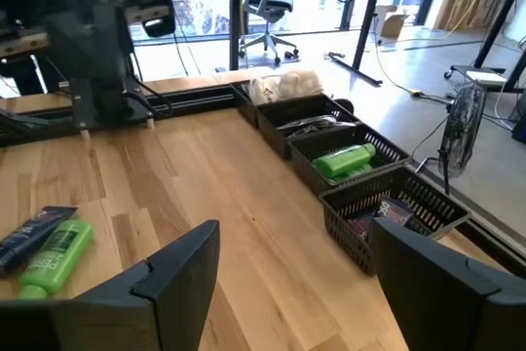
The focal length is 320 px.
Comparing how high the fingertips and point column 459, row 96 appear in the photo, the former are lower.
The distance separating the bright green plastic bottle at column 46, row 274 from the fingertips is 31.0 centimeters.
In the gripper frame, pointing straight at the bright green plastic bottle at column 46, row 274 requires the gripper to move down.
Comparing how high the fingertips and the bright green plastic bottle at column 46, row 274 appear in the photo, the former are higher.
